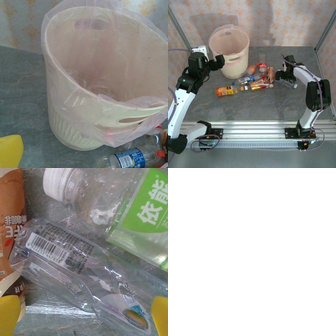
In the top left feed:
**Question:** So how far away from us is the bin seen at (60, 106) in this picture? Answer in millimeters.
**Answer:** 194 millimeters from the camera.

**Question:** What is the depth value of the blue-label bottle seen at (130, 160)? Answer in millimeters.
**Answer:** 375 millimeters.

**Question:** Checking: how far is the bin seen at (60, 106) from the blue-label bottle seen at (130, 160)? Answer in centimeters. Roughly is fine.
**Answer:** Around 29 centimeters.

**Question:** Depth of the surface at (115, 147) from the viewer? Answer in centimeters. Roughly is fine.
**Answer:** The surface at (115, 147) sits about 22 centimeters away.

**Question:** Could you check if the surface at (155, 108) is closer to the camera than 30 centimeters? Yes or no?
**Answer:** yes

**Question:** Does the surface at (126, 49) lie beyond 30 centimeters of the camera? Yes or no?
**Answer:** yes

